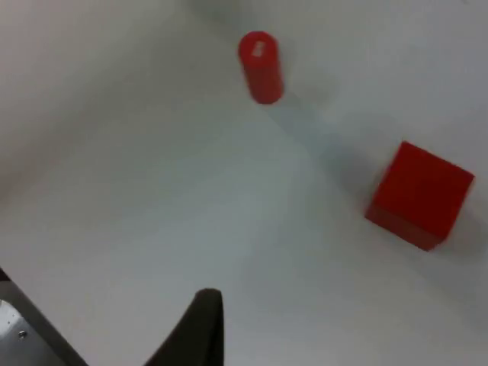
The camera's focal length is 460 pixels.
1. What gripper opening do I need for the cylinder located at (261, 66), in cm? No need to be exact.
3 centimeters.
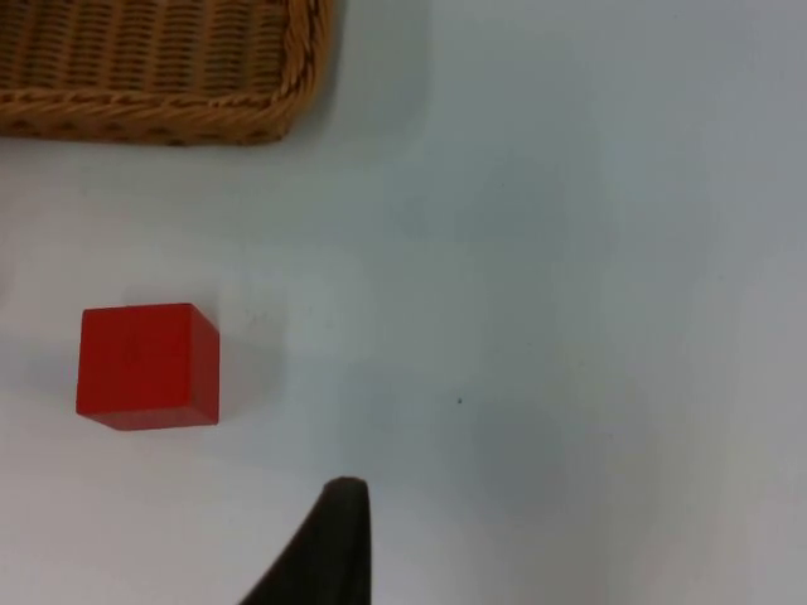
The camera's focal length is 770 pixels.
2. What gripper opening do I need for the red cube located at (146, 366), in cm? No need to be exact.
7 centimeters.
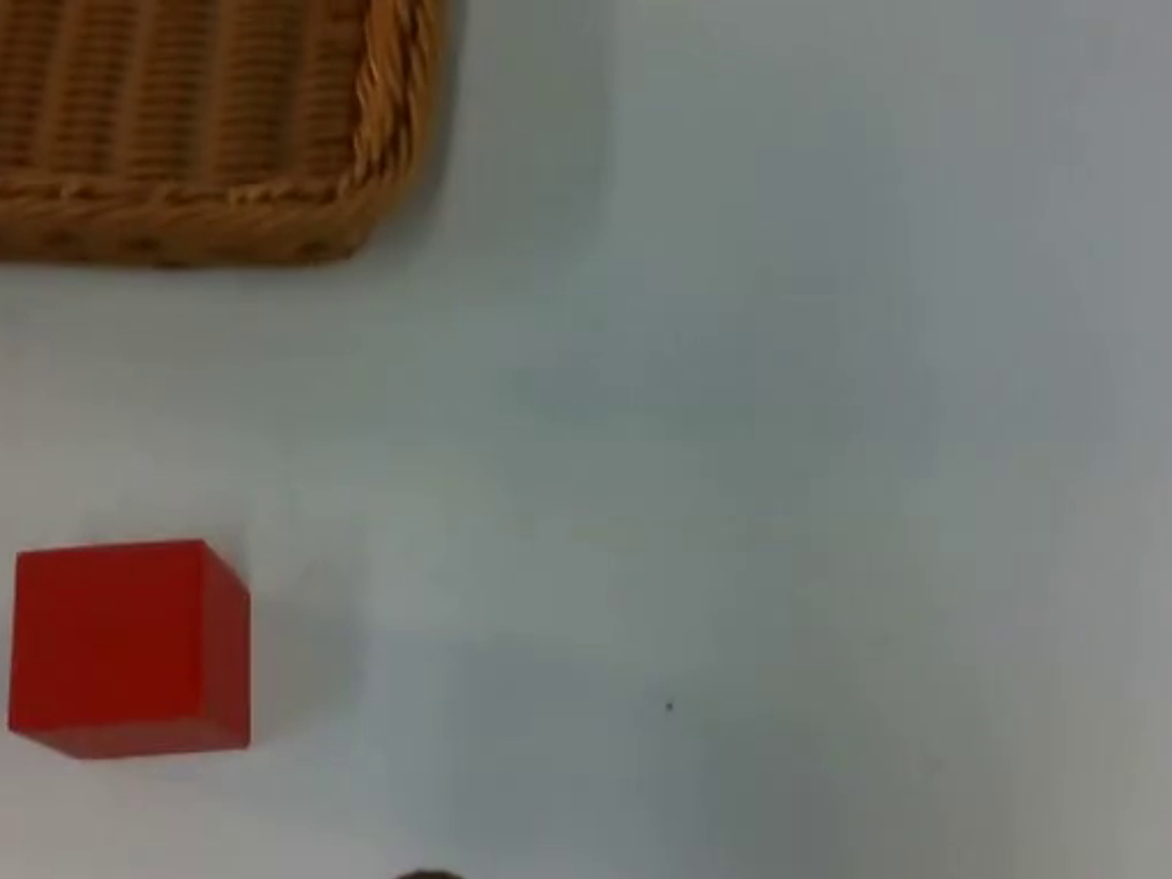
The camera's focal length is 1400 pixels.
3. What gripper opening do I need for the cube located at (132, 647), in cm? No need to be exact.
6 centimeters.
